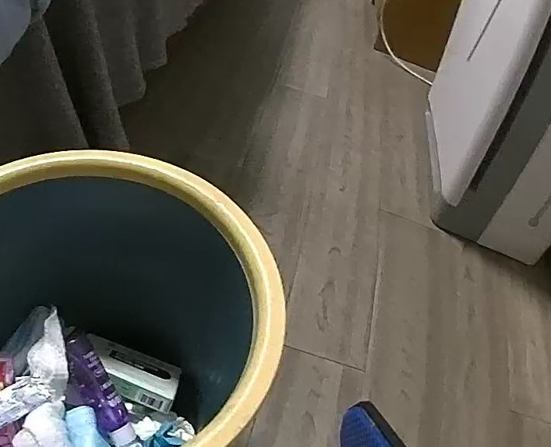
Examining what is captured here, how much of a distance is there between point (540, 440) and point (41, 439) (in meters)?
0.637

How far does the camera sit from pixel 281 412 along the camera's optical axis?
1.673ft

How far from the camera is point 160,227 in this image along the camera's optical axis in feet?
1.190

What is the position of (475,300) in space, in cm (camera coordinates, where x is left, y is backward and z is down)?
(-31.8, -70.0, 10.9)

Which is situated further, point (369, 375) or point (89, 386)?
point (369, 375)

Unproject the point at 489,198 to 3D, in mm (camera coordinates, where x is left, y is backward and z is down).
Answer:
(-351, -726, -47)

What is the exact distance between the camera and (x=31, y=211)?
33.4 cm

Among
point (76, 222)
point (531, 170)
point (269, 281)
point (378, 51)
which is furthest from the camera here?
point (378, 51)

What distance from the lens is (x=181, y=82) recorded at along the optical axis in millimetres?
922

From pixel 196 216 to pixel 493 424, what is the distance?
50.0 centimetres

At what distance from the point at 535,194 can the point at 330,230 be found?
35.3 centimetres

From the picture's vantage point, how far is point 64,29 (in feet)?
1.373

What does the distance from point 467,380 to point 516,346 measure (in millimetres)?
129

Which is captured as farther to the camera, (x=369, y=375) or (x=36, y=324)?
(x=369, y=375)

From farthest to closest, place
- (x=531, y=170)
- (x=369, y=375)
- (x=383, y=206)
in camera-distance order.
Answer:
(x=383, y=206), (x=531, y=170), (x=369, y=375)

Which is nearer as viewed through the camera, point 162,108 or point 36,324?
point 36,324

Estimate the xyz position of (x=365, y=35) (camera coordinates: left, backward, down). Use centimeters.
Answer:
(-28.6, -131.9, -54.6)

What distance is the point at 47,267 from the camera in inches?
14.82

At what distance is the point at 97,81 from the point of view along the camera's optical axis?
0.470 metres

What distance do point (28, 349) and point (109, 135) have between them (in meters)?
0.263

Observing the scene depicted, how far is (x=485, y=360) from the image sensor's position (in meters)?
0.629

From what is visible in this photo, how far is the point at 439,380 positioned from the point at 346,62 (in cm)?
81.9

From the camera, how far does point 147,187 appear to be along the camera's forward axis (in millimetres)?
346
